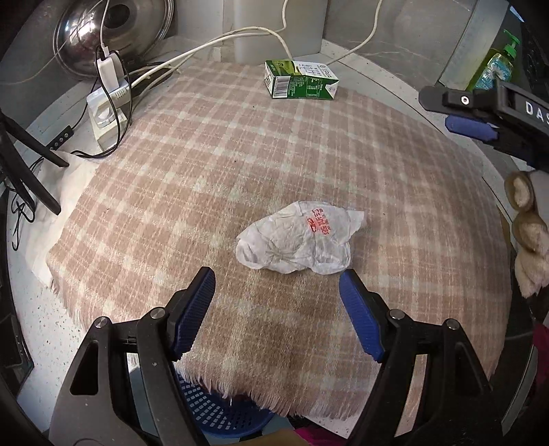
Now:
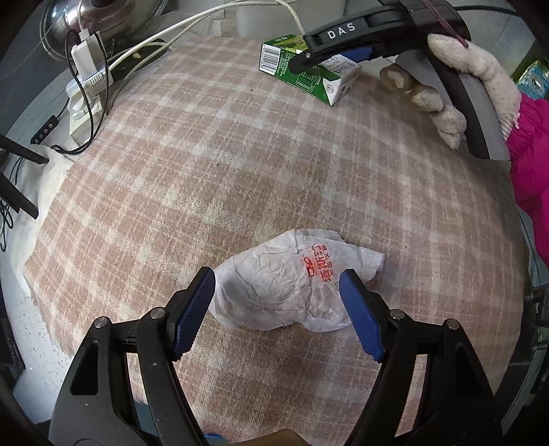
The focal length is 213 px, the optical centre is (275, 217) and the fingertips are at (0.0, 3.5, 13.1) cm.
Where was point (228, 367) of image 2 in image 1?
[255, 313]
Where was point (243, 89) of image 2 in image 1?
[246, 105]
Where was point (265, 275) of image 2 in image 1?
[280, 232]
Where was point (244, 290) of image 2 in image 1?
[266, 244]
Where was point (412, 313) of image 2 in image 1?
[398, 262]
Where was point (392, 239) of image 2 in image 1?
[372, 208]
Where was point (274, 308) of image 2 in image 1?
[289, 257]
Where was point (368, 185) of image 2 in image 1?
[349, 172]
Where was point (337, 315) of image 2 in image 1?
[337, 259]
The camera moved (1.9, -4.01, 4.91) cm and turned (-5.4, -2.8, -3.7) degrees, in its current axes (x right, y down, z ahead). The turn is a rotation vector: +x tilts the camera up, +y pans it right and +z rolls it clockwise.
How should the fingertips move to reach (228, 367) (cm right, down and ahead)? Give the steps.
Same point in image 1: (255, 313)
Lens distortion: too large to triangulate
Depth by eye ~ 11.2 cm
Right of the camera ~ -3.2 cm
Down from the camera ~ 10.0 cm
Offset = (right, down, depth) - fingertips = (-3.2, 10.0, 11.2) - (0.0, 3.5, 13.1) = (-3.2, 6.5, -1.9) cm
Between the fingers? no
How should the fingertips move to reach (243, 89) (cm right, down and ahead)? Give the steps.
Same point in image 1: (246, 105)
Lens distortion: too large to triangulate
Depth by eye ~ 20.3 cm
Right of the camera ~ -3.6 cm
Down from the camera ~ -14.2 cm
Offset = (right, down, depth) - fingertips = (-3.6, -14.2, 20.3) - (0.0, 3.5, 13.1) = (-3.6, -17.7, 7.2) cm
Between the fingers? no
